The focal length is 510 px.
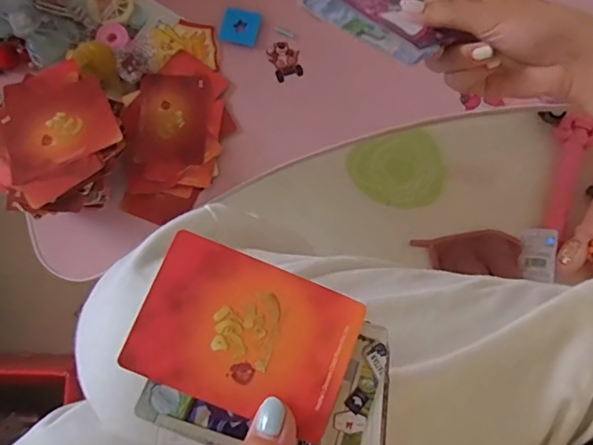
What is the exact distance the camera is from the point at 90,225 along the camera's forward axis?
442mm

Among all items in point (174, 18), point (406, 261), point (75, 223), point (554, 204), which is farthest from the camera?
point (554, 204)

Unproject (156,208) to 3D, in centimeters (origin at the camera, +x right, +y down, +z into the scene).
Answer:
(-12.5, -1.2, 45.1)

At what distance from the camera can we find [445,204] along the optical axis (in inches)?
28.66

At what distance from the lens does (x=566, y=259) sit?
0.659 meters

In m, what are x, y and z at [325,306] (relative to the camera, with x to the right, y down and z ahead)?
(0.012, 0.034, 0.208)

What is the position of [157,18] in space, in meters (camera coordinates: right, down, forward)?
(-0.133, -0.196, 0.486)

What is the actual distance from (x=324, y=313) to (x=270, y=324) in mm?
23

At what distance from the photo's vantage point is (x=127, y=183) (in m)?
0.443

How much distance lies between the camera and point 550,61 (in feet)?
1.012

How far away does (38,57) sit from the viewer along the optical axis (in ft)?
1.494

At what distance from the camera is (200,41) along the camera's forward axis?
48.0 centimetres

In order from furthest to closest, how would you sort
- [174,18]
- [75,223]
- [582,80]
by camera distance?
1. [174,18]
2. [75,223]
3. [582,80]

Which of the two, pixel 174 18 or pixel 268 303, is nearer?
pixel 268 303

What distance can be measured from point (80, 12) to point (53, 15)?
23mm

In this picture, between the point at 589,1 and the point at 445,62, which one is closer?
the point at 445,62

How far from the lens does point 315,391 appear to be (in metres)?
0.203

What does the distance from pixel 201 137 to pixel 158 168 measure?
46mm

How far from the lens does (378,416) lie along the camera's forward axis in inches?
8.14

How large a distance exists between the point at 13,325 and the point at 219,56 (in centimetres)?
48.0

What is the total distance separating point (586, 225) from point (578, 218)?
0.015 meters

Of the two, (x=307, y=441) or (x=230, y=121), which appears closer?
(x=307, y=441)

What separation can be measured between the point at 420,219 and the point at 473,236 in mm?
76
